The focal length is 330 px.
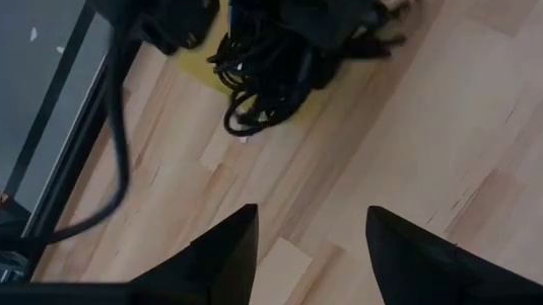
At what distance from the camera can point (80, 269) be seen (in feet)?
1.37

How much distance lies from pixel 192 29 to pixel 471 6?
0.26 m

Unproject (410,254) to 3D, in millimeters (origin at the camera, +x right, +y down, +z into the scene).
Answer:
(33, 24, 74)

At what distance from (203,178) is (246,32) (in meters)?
0.17

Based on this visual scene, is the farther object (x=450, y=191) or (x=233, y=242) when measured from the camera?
(x=450, y=191)

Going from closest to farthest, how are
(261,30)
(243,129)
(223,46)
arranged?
(261,30), (223,46), (243,129)

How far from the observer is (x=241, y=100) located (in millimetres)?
319

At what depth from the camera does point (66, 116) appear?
5.130 feet

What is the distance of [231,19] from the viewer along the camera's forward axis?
0.28 metres

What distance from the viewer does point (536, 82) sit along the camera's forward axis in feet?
0.90

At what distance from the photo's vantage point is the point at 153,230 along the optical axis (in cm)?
38.6

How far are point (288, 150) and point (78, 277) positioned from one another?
0.32 metres

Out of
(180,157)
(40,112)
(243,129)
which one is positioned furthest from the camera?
(40,112)

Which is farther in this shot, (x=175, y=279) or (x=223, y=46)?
(x=223, y=46)

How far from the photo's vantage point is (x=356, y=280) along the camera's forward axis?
12.40 inches

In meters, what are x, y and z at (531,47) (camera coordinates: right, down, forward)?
(0.225, -0.092, 0.275)

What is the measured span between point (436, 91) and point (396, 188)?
0.10 m

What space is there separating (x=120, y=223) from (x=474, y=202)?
0.39 metres

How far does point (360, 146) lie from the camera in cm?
31.6

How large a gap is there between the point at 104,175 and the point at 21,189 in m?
1.61

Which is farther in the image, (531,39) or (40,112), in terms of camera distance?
(40,112)

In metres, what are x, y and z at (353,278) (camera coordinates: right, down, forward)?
(0.081, 0.125, 0.316)

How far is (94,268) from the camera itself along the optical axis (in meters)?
0.41
